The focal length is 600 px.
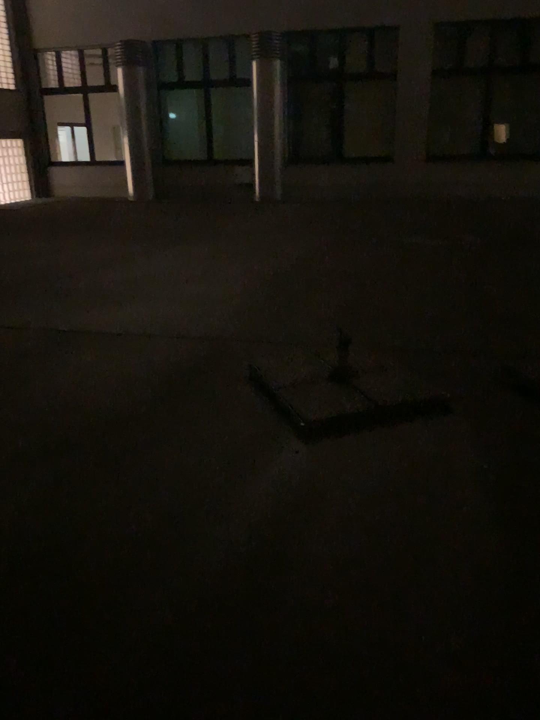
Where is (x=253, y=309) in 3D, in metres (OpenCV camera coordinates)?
(-0.13, -0.35, 4.93)

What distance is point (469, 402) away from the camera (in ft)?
10.6

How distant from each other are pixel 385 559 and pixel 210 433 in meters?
1.18

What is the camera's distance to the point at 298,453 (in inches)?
110

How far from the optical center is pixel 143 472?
8.78 feet

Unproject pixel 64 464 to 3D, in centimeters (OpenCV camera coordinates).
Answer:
(-94, 52, 276)

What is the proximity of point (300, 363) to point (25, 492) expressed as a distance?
170 cm

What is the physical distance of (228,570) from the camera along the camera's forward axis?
2066mm

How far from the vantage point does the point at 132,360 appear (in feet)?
12.9

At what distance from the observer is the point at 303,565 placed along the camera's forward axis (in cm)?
208

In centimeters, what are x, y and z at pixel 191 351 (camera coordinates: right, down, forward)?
(-53, 0, 405)

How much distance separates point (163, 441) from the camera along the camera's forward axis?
2.93 m

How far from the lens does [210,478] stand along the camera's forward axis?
2621 mm

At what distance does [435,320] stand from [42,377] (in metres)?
2.85

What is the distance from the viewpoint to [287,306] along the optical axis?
4.98 meters

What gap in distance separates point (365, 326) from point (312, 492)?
217 cm
